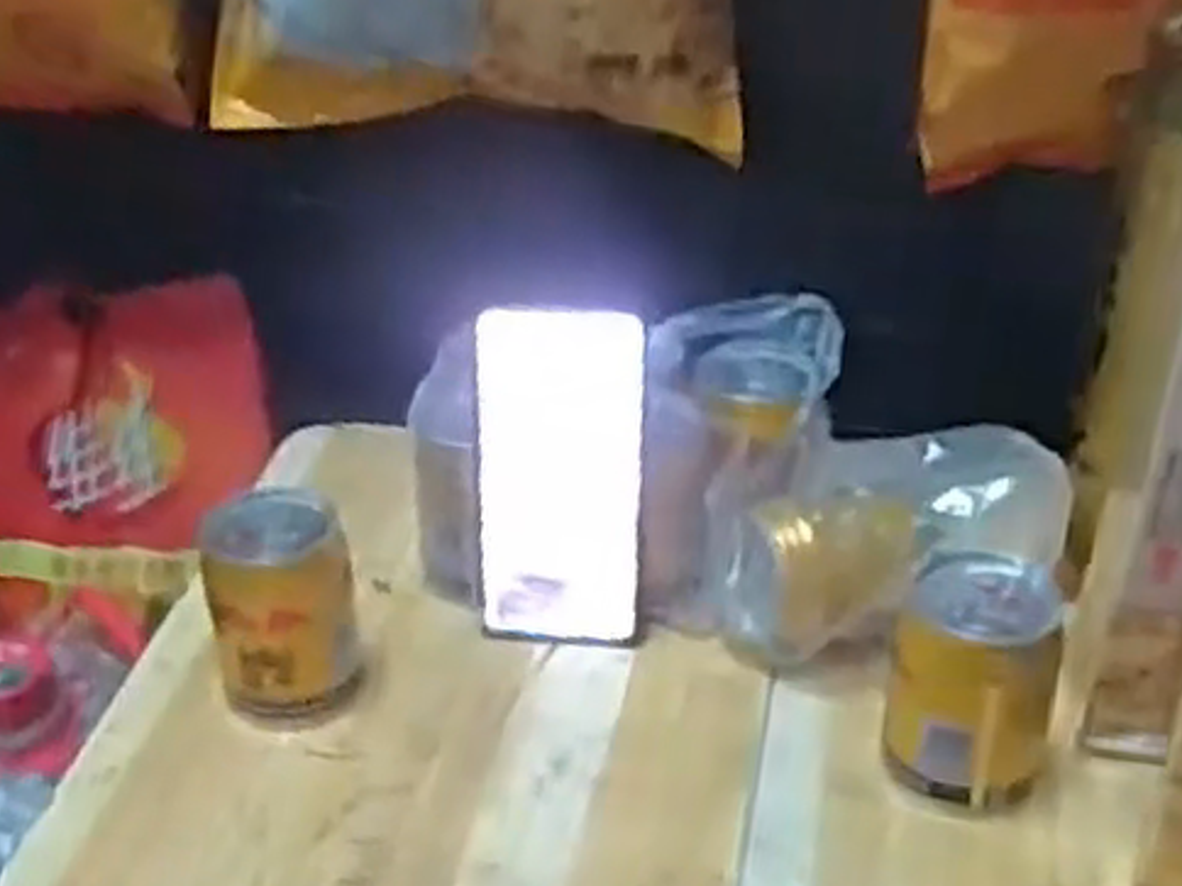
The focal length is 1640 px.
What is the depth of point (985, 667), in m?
0.637
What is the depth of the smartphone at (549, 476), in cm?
74.0
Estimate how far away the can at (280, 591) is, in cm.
72.5
